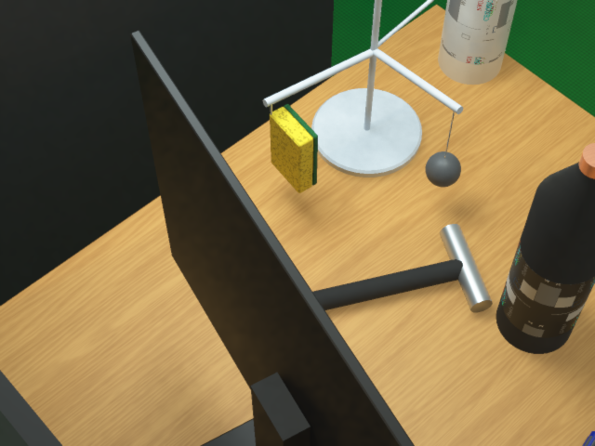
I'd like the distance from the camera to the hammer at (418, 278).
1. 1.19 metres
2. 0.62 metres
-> 1
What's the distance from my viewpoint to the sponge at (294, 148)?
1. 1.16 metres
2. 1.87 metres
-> 1
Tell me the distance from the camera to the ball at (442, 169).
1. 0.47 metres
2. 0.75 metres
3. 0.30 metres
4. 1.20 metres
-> 4
